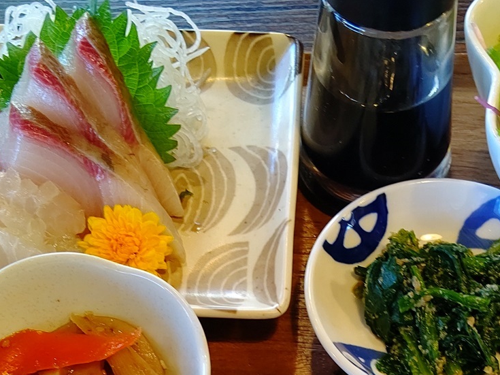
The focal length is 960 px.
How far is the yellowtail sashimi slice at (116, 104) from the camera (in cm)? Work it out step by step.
Edges: (78, 19), (177, 218)
Real size ≈ 9.3 cm
Size in pixels = √((177 - 78)² + (218 - 19)²) = 222 px
Depth = focal length × real size / size in pixels = 960 × 9.3 / 222 = 40.2 cm
